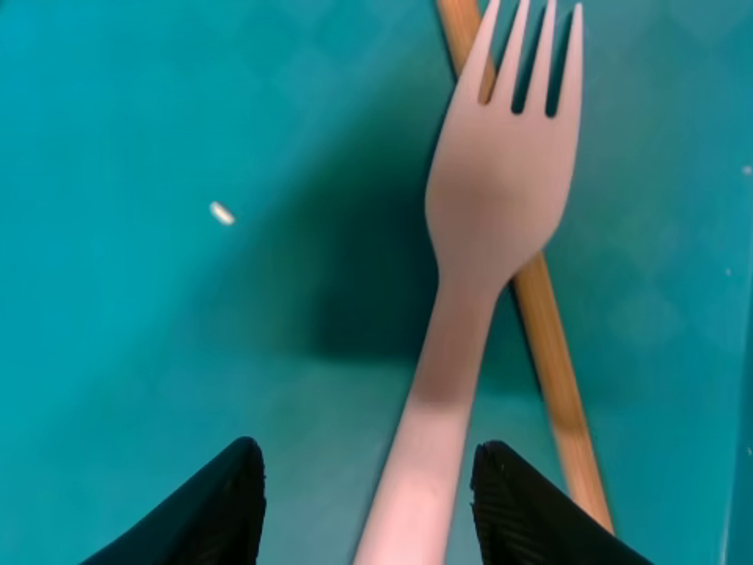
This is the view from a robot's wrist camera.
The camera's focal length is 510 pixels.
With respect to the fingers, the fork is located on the right.
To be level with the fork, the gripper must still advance 3.5 cm.
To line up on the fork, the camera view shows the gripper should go up.
